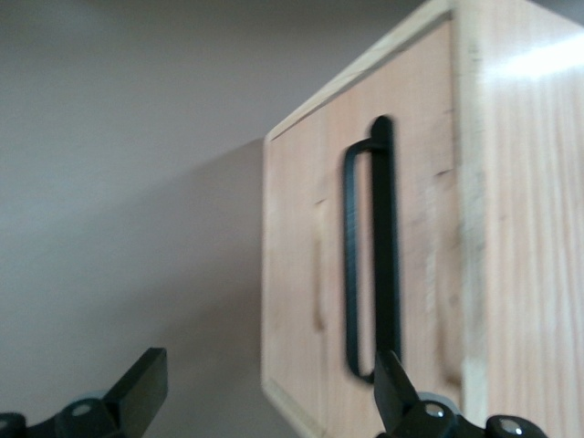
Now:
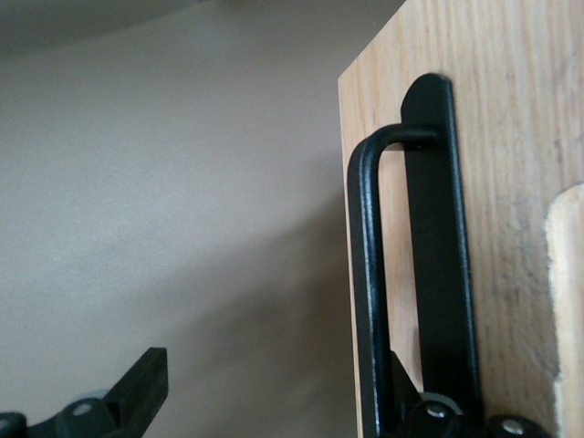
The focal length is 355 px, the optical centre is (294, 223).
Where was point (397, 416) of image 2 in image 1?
on the gripper
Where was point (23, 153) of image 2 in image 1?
out of view
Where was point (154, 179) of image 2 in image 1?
out of view
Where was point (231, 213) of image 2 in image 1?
[58, 178]
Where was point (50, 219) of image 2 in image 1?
out of view
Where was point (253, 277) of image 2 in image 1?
[75, 239]
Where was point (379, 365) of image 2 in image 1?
on the gripper
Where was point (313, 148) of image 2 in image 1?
[151, 129]
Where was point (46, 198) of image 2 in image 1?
out of view
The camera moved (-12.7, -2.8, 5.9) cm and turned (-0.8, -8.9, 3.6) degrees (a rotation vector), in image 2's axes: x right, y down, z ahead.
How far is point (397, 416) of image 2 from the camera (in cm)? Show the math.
In image 1: it moves with the camera, so can't triangulate
Estimated depth ≈ 11.0 cm
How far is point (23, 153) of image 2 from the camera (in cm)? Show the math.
In image 1: out of view, so can't triangulate
Estimated depth ≈ 29.2 cm
